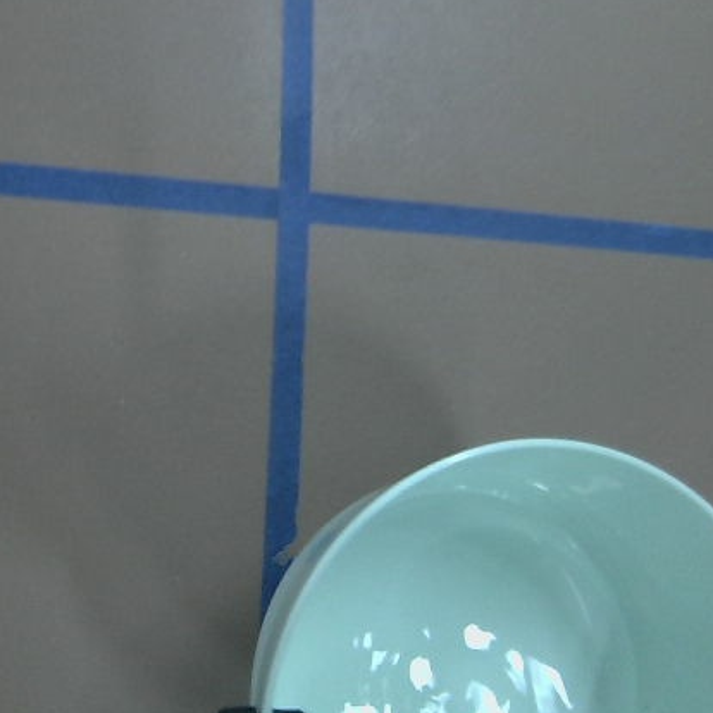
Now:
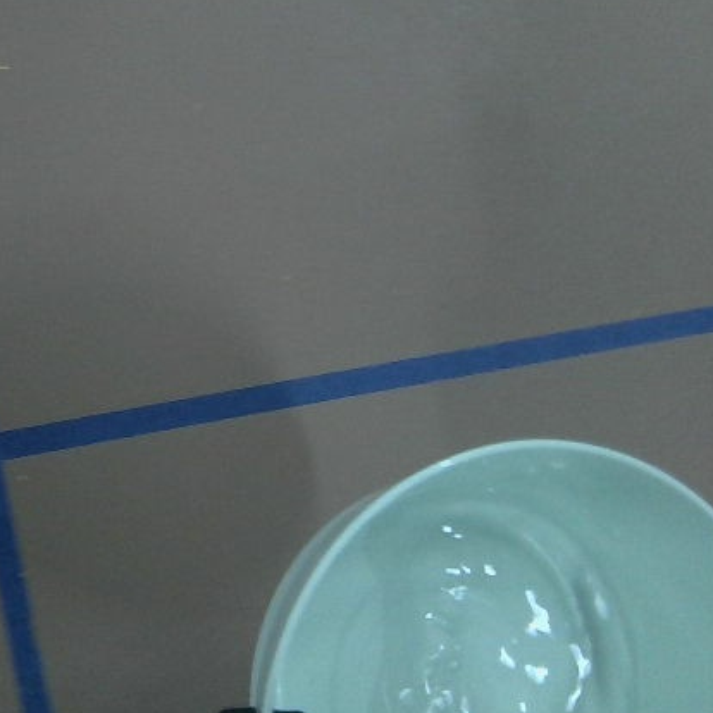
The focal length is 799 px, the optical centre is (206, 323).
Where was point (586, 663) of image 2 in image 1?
out of view
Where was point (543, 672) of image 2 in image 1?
out of view
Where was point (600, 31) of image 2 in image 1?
out of view
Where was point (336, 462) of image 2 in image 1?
out of view
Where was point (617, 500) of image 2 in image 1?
out of view
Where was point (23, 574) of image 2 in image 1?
out of view
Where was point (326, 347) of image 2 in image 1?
out of view
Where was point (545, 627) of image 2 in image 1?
out of view
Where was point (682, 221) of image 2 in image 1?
out of view
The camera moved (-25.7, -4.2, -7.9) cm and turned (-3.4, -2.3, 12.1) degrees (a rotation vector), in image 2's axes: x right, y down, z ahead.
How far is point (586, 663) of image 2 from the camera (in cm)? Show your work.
In image 1: out of view, so can't triangulate
Depth by eye: about 23.2 cm
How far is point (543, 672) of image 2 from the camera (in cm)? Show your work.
In image 1: out of view, so can't triangulate
Depth by eye: about 23.4 cm
